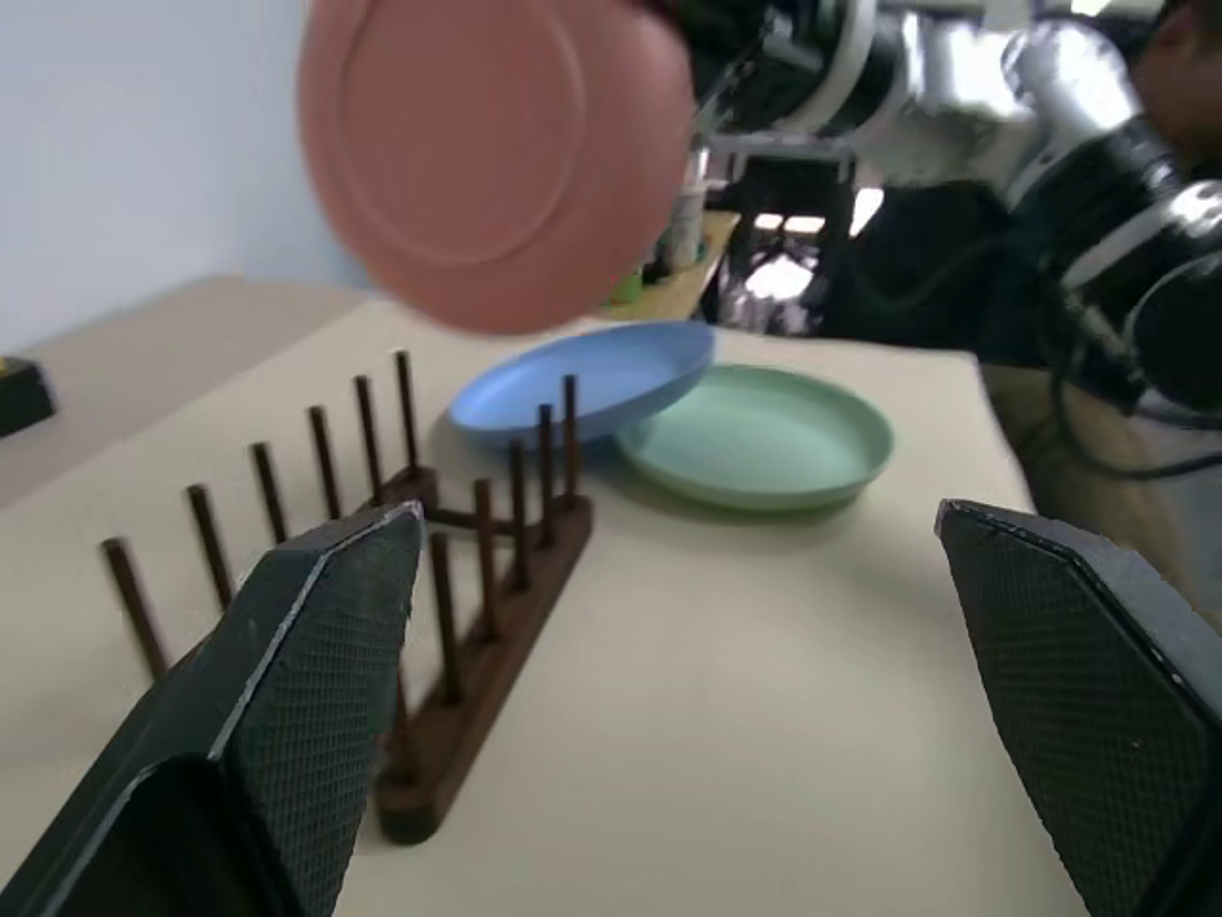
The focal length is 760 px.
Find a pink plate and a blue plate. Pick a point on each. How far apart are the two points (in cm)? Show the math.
Pink plate: at (569, 161), depth ≈ 25.5 cm
Blue plate: at (634, 371), depth ≈ 57.0 cm
Gap in the image plane ≈ 4.4 cm
Depth gap = 57.0 - 25.5 = 31.5 cm
Straight-line distance = √(gap in the image plane² + depth gap²) = √(4.4² + 31.5²) = 31.8 cm
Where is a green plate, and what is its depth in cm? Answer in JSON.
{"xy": [766, 440], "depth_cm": 52.1}
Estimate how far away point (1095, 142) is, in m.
0.321
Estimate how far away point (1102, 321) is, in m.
0.336
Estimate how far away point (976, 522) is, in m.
0.095
